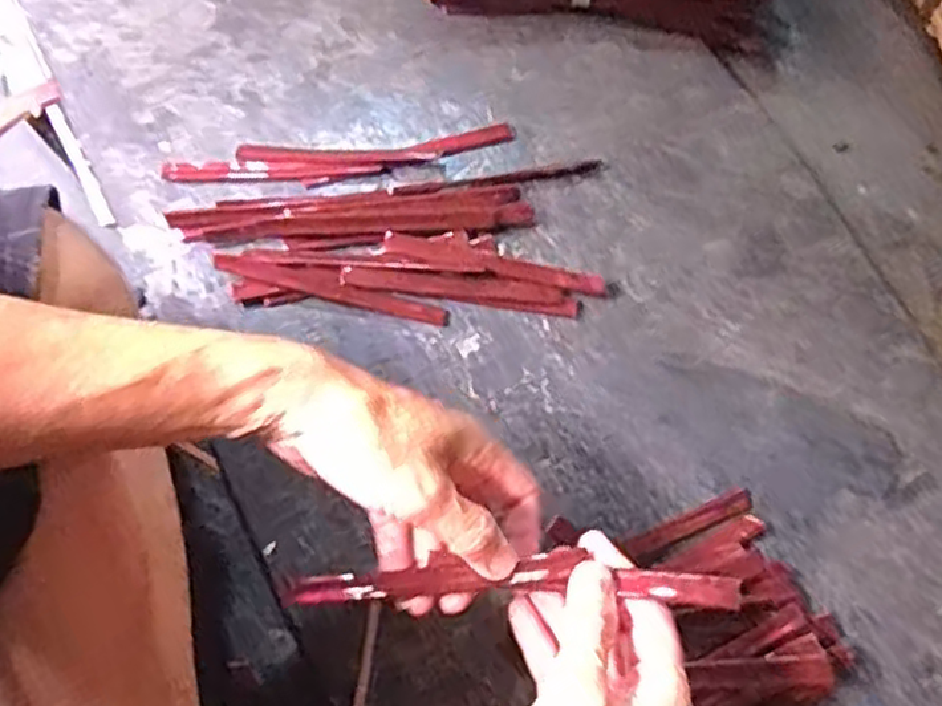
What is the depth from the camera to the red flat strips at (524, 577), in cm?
42.0
